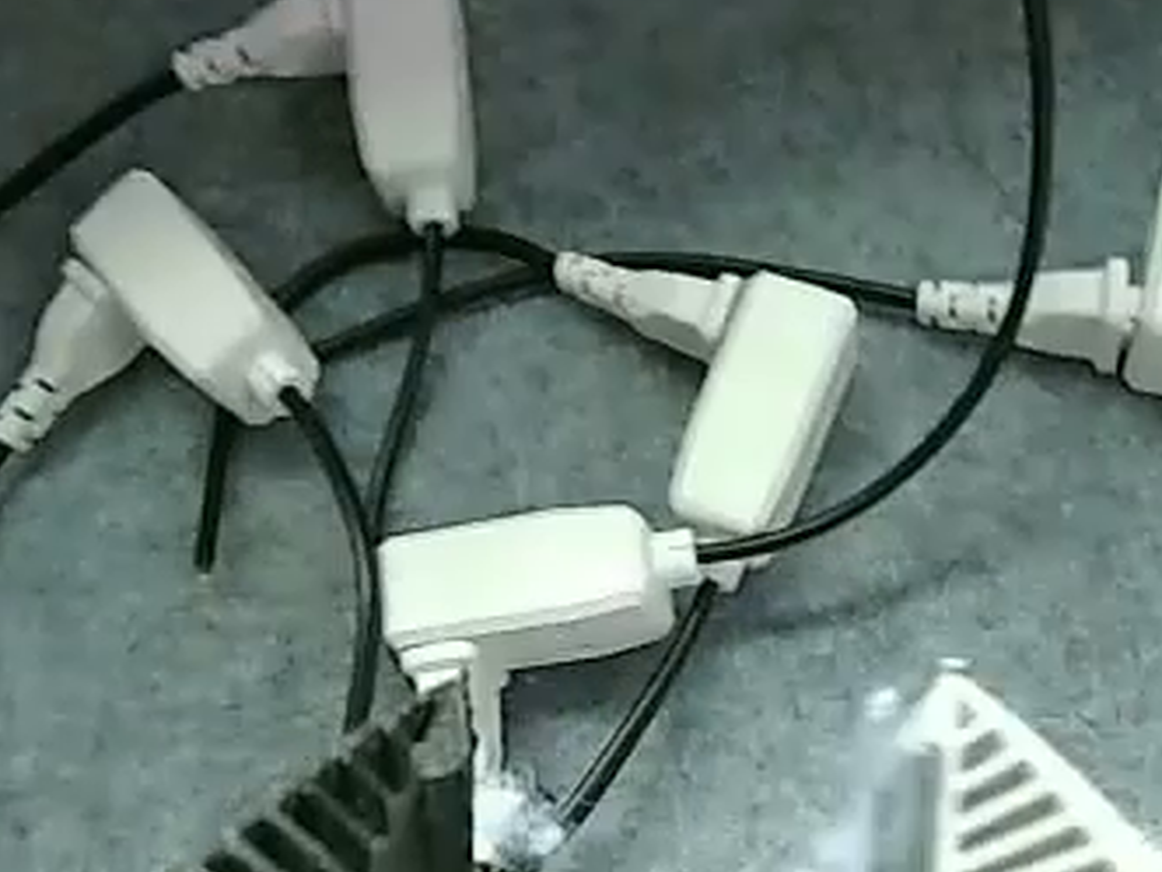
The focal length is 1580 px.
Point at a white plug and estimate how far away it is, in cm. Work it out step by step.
Position in the image: (194, 302)
Endpoints: (103, 198), (279, 402)
Apparent span = sqrt((279 - 103)^2 + (402 - 198)^2) = 269 px
True span ≈ 5.4 cm
Distance from the camera = focal length * true span / apparent span = 1580 * 5.4 / 269 = 31.7 cm
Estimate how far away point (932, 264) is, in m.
0.32
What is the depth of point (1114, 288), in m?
0.29
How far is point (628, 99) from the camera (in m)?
0.33
